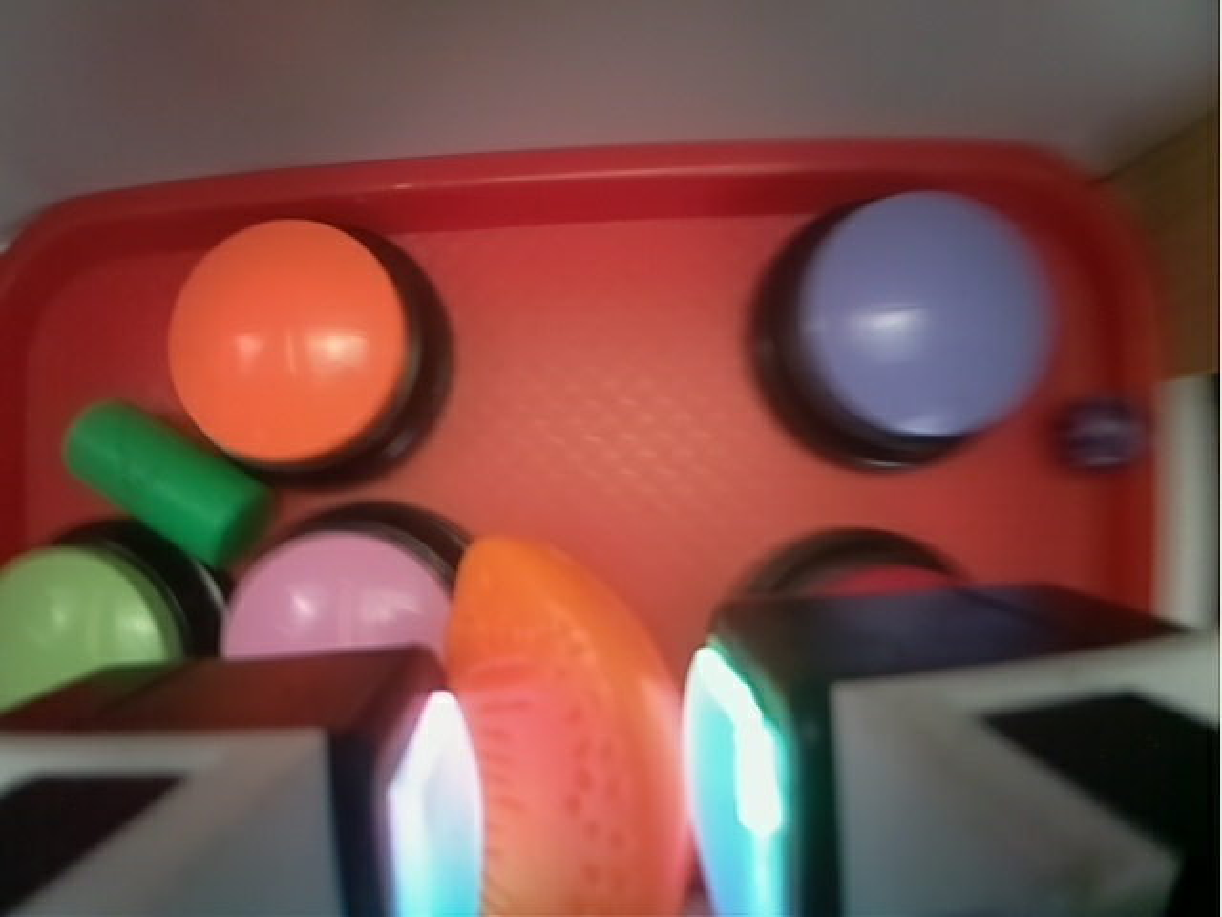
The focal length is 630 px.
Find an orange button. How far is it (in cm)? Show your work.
Position in the image: (291, 342)
Edges: (186, 411), (389, 275)
Apparent size = sqrt((389 - 186)^2 + (411 - 275)^2) = 244 px
Real size ≈ 6.9 cm
Depth = focal length * real size / apparent size = 630 * 6.9 / 244 = 17.8 cm
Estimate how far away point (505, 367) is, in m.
0.207
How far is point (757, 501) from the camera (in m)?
0.205
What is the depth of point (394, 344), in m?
0.176
